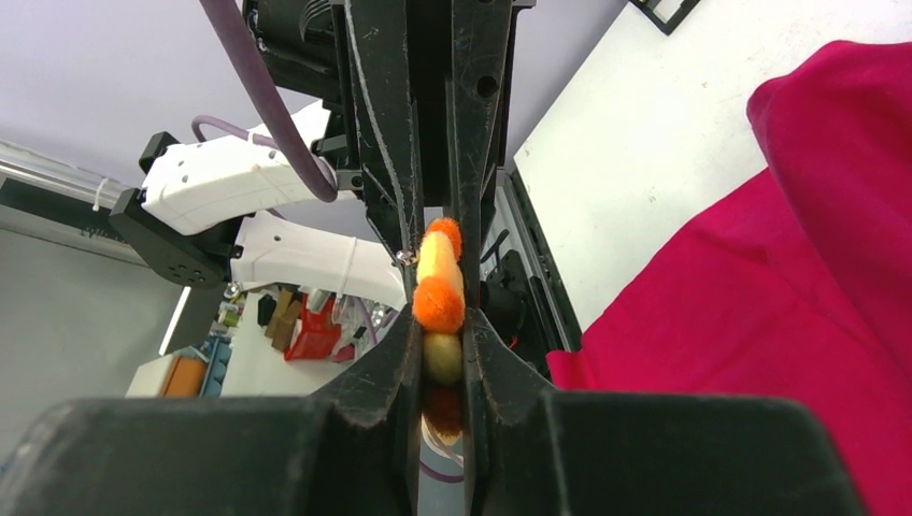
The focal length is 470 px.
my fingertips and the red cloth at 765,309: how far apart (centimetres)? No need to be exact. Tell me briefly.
Close to 29 centimeters.
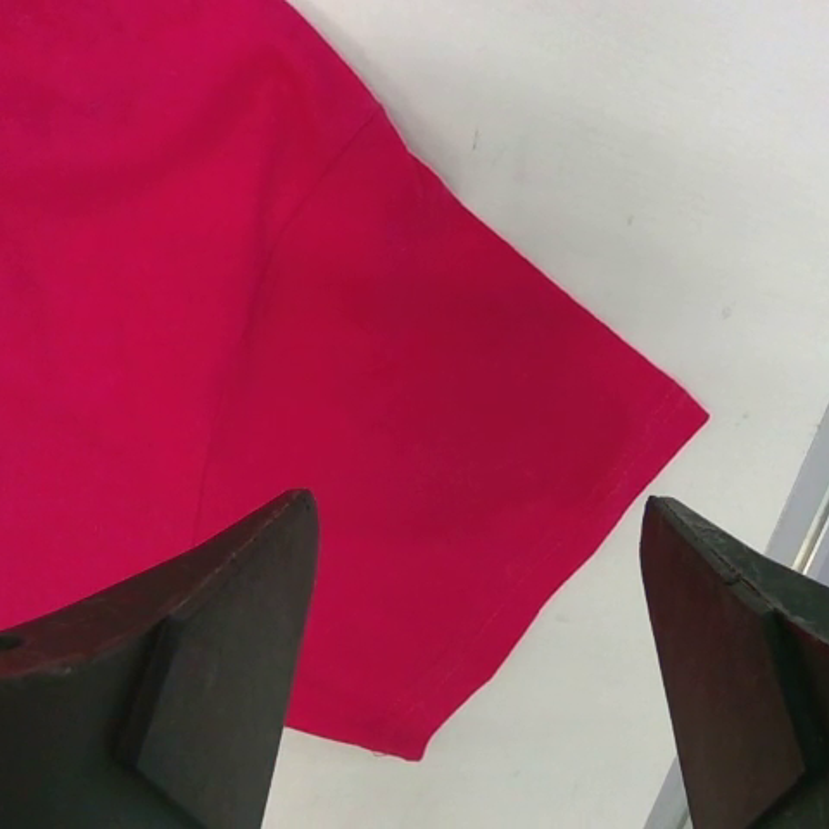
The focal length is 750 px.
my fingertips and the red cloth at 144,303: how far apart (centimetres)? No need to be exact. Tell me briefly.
Close to 13 centimeters.
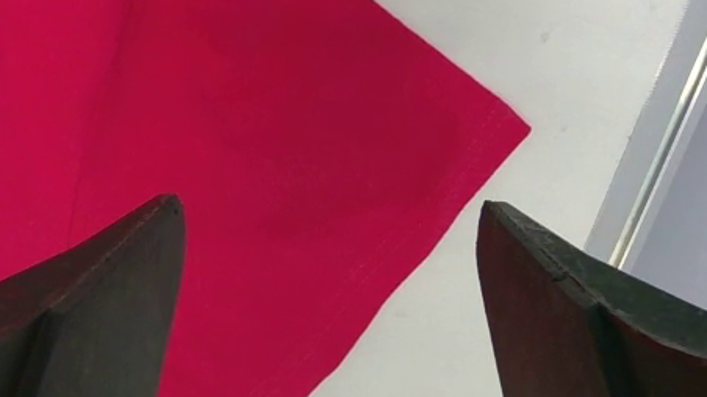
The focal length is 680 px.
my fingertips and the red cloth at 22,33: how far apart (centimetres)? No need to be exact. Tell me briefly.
Close to 13 centimeters.
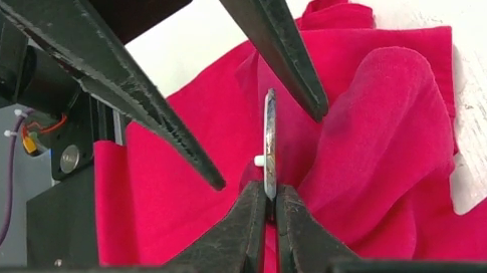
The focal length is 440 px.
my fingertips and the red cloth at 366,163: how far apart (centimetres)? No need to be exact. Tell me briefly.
Close to 6 centimeters.
